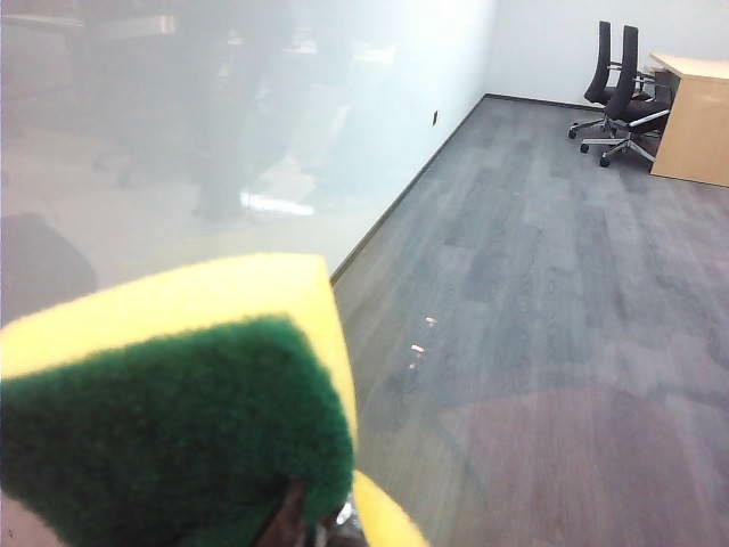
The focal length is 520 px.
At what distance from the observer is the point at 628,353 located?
1.878 meters

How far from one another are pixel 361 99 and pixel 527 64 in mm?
3551

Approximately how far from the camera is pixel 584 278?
7.699 ft

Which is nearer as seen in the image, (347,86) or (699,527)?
(699,527)

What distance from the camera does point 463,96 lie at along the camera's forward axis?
4.150 metres

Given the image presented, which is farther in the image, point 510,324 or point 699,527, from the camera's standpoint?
point 510,324

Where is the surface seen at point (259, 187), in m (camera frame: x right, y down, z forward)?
(-0.288, -0.217, 1.333)

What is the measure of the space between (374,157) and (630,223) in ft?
5.348

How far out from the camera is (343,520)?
0.082 meters

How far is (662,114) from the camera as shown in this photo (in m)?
3.600

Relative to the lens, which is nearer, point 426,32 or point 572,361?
point 572,361

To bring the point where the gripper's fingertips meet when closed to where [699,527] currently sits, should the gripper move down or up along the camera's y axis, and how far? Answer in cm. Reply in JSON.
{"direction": "down", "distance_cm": 59.1}

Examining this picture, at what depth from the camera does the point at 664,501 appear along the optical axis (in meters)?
1.331

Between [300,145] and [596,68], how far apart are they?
408.3 centimetres

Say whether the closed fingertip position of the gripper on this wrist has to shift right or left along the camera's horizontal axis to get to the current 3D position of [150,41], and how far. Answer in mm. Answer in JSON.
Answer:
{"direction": "left", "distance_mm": 352}

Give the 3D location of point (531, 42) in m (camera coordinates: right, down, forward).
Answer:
(1.465, -2.093, 4.756)

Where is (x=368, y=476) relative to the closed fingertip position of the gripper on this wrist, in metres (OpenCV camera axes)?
(0.002, 0.488, 1.237)

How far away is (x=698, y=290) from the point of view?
2.333 m

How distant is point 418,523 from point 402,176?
6.601 feet

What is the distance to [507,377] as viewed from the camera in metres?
1.710

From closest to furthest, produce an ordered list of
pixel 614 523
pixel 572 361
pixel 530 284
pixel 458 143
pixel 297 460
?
1. pixel 297 460
2. pixel 614 523
3. pixel 572 361
4. pixel 530 284
5. pixel 458 143

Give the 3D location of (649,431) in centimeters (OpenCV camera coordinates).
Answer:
(82.7, 47.3, 154.5)

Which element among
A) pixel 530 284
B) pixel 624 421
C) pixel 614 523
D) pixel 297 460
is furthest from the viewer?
pixel 530 284

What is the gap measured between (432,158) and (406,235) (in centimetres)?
131.8

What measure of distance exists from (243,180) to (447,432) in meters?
0.889

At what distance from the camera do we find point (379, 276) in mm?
2237

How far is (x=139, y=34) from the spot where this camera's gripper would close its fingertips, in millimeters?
912
